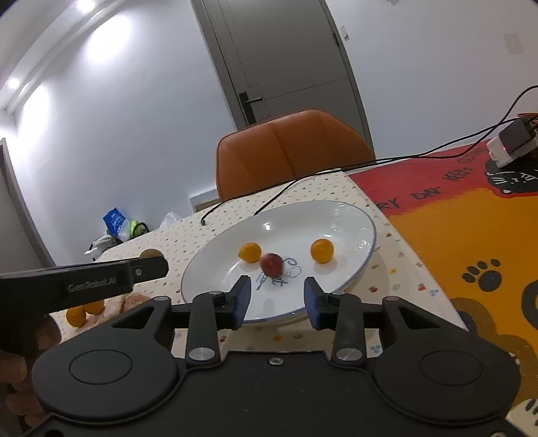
What's the minimum gripper opening that fits around the dark red round fruit?

around 0.022 m

How far is the dark red round fruit from me, looking through this camera?

around 0.249 m

Estimate the camera's range to the white plate.

around 0.327 m

